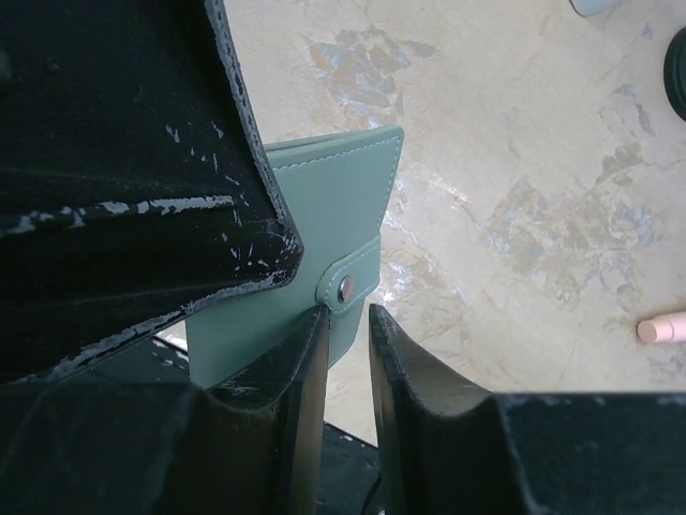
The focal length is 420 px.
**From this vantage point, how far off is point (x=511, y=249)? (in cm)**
41.8 centimeters

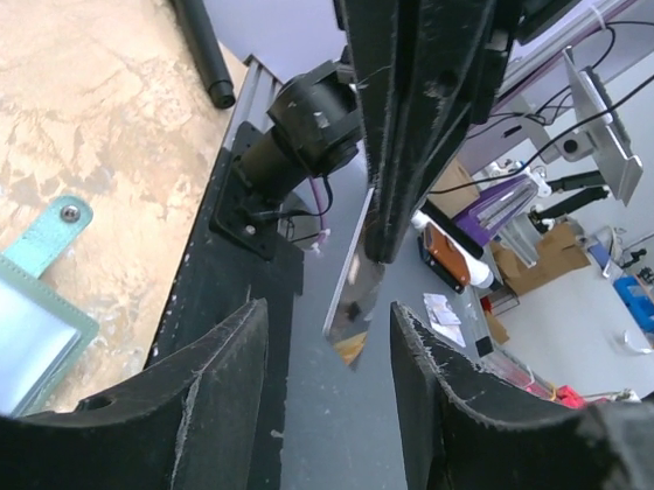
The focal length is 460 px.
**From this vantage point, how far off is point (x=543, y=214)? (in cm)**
147.7 centimeters

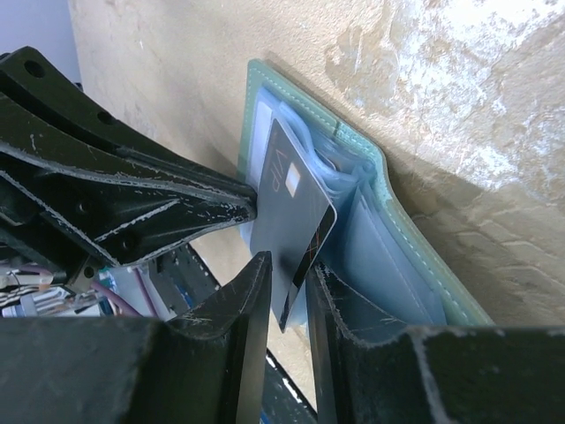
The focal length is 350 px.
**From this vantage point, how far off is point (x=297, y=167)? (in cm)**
13.0 centimeters

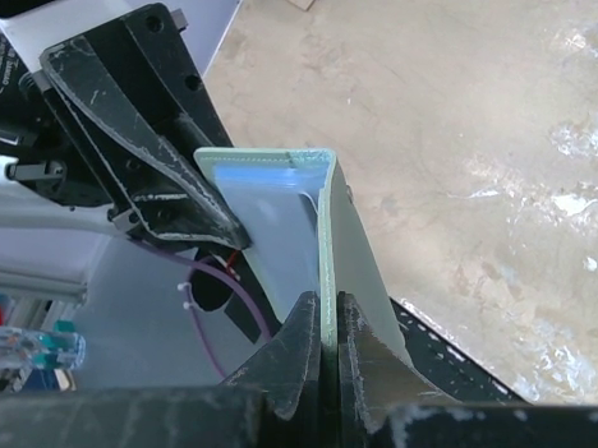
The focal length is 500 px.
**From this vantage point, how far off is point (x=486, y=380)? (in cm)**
36.5 centimeters

